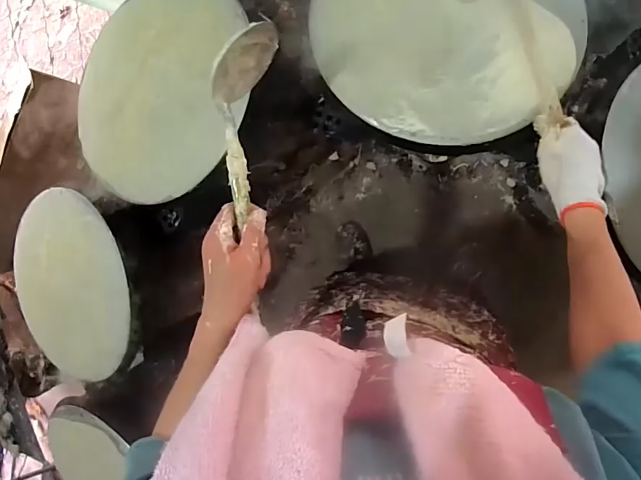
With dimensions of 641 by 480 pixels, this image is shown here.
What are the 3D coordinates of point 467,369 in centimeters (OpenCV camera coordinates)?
(8.2, 7.5, 23.9)

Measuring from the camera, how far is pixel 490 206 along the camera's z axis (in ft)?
4.065

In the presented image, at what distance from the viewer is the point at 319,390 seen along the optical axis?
0.885 ft

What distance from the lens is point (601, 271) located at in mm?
391

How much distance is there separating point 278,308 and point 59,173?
105.5 centimetres

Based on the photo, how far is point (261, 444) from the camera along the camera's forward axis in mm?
237

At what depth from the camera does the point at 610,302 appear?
1.245 ft

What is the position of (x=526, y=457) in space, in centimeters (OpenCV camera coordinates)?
(9.4, 10.6, 17.9)

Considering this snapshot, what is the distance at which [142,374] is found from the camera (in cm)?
102.0

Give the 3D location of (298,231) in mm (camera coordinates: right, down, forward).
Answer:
(-69, -25, 1386)

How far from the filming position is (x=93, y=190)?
716 millimetres

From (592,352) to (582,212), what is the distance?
151 millimetres

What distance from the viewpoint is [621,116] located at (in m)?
0.486

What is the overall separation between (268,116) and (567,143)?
0.475m

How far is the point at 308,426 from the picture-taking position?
239 mm
